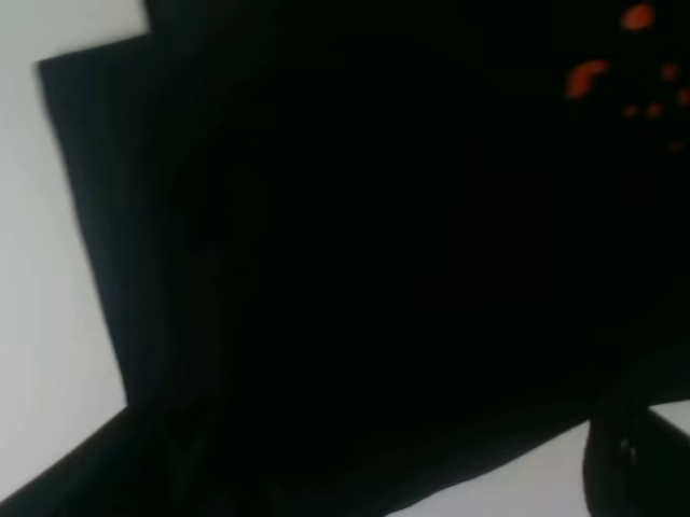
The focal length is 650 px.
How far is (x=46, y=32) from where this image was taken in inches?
6.71

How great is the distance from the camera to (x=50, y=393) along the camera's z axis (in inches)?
7.83

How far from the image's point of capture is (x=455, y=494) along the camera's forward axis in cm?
20.7

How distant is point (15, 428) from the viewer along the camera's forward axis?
202mm

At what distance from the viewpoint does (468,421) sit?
194 millimetres

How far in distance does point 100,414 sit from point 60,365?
19mm

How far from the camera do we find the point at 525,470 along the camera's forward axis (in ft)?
0.66

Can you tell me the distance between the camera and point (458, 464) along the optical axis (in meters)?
0.20

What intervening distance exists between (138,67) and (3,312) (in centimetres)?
8.3

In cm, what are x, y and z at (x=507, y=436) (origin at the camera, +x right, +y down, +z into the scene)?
(4.6, 5.2, 19.6)

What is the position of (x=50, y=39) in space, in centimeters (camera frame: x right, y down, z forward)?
(-7.8, -5.8, 17.1)

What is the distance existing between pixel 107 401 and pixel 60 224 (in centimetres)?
5.5

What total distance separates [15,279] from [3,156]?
1.38 inches

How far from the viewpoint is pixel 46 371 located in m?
0.20

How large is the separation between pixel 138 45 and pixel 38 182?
4.8 centimetres

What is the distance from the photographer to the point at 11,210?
0.18 m

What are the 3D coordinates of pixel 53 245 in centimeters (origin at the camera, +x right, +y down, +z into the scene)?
(-8.4, -0.5, 18.6)
